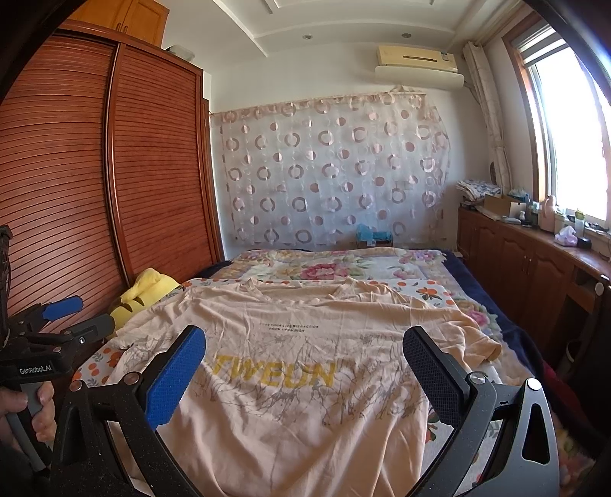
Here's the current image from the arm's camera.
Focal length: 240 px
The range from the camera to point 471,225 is 5.5 ft.
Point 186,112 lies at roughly 3.6 ft from the camera.
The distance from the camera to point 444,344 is 0.8 ft.
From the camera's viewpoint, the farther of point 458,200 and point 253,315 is point 458,200.
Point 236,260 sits 4.7 ft from the camera.
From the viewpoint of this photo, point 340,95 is 5.8 ft away.
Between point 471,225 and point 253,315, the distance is 6.7 ft.
